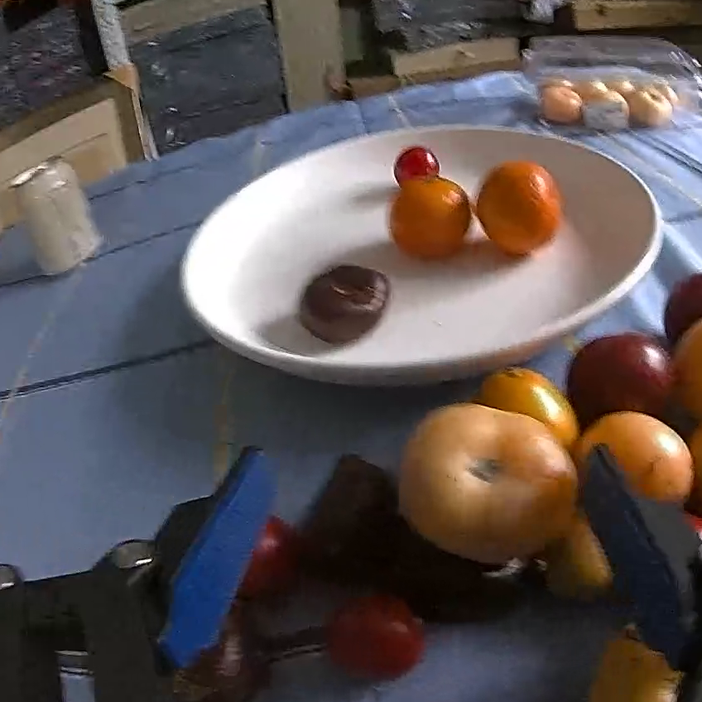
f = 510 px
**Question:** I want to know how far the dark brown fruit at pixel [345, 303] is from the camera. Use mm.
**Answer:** 219 mm

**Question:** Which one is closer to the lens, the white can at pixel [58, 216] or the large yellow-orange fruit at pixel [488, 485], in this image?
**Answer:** the large yellow-orange fruit

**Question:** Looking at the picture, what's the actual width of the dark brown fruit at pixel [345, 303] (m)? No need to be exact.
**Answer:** 0.04 m

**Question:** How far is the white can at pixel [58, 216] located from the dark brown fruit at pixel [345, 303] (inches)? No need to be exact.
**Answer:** 11 in

